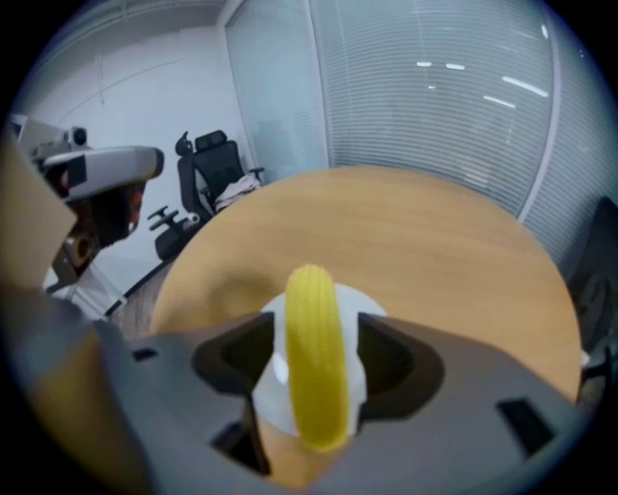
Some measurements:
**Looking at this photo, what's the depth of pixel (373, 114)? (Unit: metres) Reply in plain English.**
Relative to the camera, pixel (373, 114) sits at a depth of 0.521 metres.

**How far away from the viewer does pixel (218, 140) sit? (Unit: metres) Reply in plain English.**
Looking through the camera, pixel (218, 140) is about 1.179 metres away.

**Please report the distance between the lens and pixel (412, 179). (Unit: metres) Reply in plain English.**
Along the camera's viewing axis, pixel (412, 179) is 0.458 metres out.

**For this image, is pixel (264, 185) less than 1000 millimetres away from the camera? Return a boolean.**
false

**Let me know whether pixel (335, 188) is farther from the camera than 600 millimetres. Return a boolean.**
false

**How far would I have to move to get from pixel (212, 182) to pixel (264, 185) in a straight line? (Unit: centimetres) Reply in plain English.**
The distance of pixel (212, 182) from pixel (264, 185) is about 59.4 centimetres.

